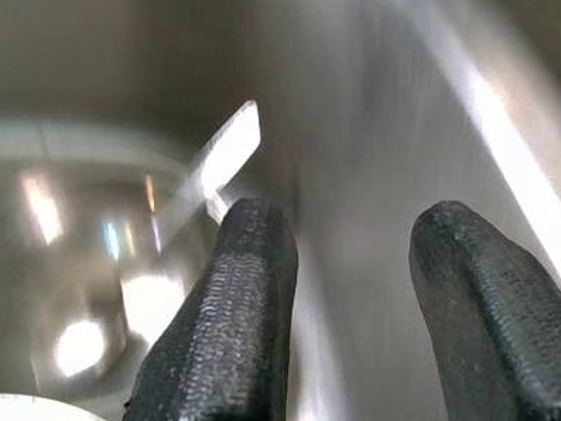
1. Depth-wise, how much farther is point (x=69, y=146) than point (x=157, y=352), in centimeters?
30.2
2. Please tell me the depth of point (x=445, y=4) as seen from the camera. Use centimeters.
19.8
3. Need to know how much deeper point (x=397, y=47) is than point (x=450, y=99). Use centimeters.
2.7
4. Tell me the distance from the viewpoint to point (x=52, y=352). Use centimeters.
28.1
5. Is point (x=175, y=249) more than 60 centimeters from where the picture was taken?
No
6. Can you estimate how far point (x=69, y=146) is from point (x=175, y=249), in centimeters?
11.8
